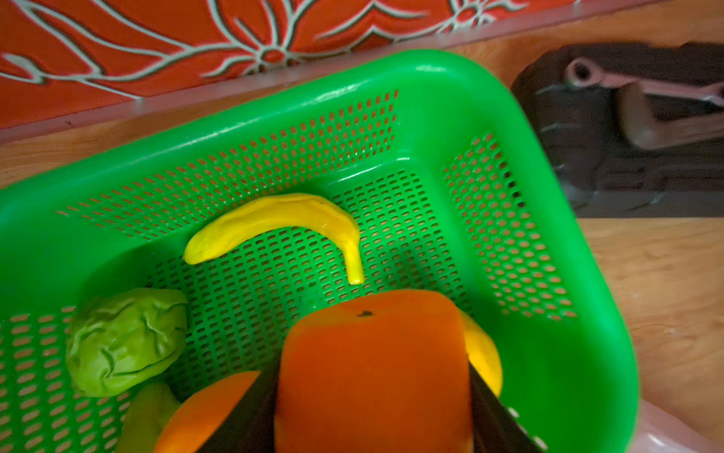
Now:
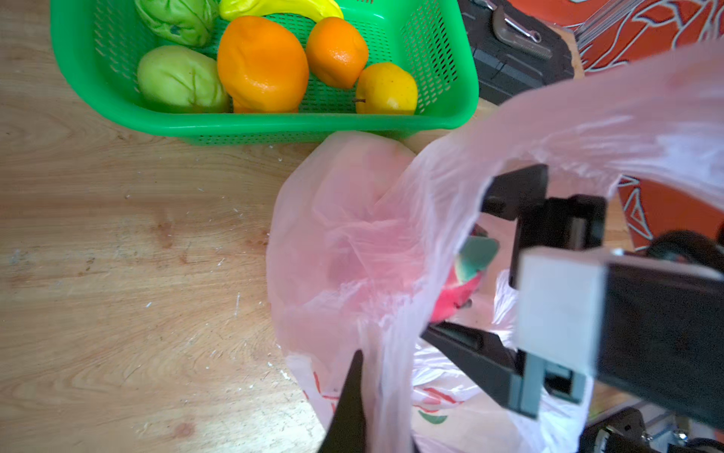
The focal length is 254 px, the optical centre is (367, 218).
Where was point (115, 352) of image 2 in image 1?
out of view
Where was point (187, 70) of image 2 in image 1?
out of view
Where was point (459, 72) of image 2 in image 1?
[578, 310]
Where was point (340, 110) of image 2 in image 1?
hidden
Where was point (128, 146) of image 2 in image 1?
out of view
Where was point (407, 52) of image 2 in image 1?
[459, 209]
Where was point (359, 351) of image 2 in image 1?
moved
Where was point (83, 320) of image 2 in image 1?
out of view
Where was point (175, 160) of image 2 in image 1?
out of view
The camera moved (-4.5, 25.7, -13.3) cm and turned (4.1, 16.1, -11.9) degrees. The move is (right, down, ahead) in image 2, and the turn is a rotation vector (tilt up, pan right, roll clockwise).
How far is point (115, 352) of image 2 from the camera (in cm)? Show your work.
Match in image 1: out of view, so can't triangulate
Depth ≈ 22.2 cm
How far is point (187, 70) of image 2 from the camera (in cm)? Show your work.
Match in image 1: out of view, so can't triangulate
Depth ≈ 22.5 cm
